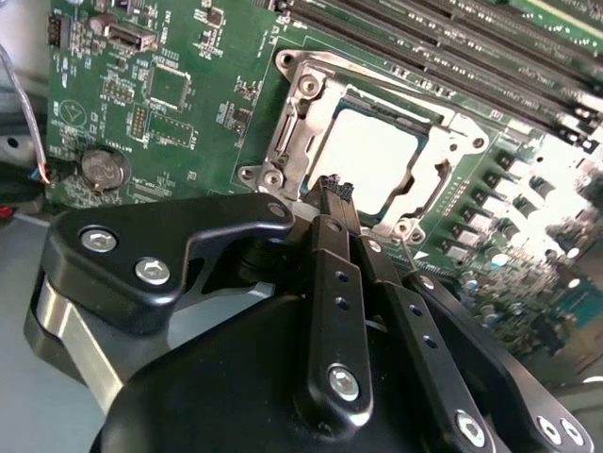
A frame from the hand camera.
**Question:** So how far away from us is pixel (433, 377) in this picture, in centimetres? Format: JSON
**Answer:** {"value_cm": 7.3}

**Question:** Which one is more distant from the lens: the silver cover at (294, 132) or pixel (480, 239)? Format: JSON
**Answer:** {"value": "pixel (480, 239)"}

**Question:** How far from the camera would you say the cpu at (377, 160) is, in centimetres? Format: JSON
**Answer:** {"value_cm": 16.7}

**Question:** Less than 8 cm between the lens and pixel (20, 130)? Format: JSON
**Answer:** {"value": false}

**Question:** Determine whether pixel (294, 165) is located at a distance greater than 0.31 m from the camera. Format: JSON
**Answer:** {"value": false}

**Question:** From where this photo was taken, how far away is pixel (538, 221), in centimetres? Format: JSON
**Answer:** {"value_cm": 19.0}

